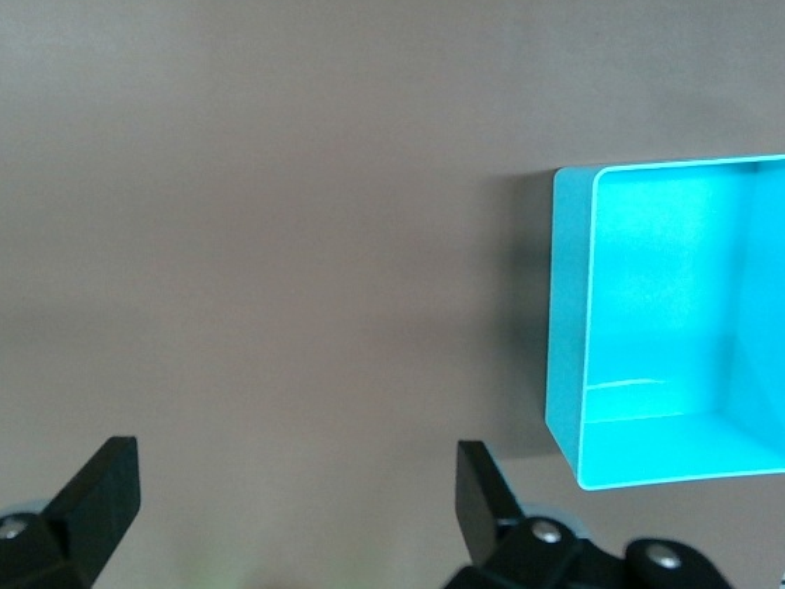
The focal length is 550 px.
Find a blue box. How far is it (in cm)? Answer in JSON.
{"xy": [667, 329], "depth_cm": 61.0}
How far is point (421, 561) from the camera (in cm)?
67.2
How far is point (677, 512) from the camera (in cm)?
67.5
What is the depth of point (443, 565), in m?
0.68
